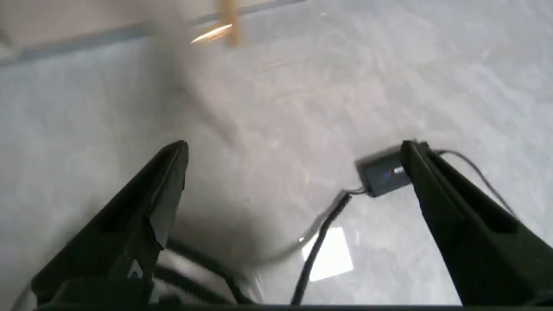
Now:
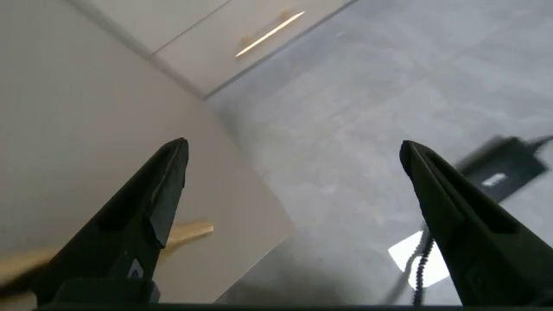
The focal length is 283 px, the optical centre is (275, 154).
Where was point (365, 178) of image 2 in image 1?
[306, 142]
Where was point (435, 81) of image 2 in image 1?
[385, 82]
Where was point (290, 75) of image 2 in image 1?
[270, 34]
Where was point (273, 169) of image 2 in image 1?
[229, 112]
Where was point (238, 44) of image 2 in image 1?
out of view
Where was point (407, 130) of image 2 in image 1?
[351, 114]
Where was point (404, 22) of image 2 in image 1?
[377, 25]
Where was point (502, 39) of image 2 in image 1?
[441, 66]
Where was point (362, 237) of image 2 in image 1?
[288, 189]
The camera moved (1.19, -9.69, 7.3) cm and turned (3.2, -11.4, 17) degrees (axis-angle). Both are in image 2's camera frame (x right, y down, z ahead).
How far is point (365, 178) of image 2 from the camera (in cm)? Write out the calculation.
Match in image 1: (306, 142)
Lens distortion: small
Without the rotation = (306, 142) rotated by (-3.2, 11.4, -17) degrees = (361, 140)
Parallax in y = 140 - 178 = -38 px
Pixels from centre = 140 - 154 = -14 px
Depth = (focal length · move down - pixels from centre · move ahead) / parallax = (283 · (-9.69) - (-14) · 7.3) / (-38) = (-2742.27 - (-102.2)) / (-38) = -2640.07 / (-38) = 69.5 cm
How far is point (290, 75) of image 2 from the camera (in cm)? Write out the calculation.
Match in image 1: (270, 34)
Lens distortion: small
Without the rotation = (270, 34) rotated by (-3.2, 11.4, -17) degrees = (293, 50)
Parallax in y = 50 - 75 = -25 px
Pixels from centre = 50 - 154 = -104 px
Depth = (focal length · move down - pixels from centre · move ahead) / parallax = (283 · (-9.69) - (-104) · 7.3) / (-25) = (-2742.27 - (-759.2)) / (-25) = -1983.07 / (-25) = 79.3 cm
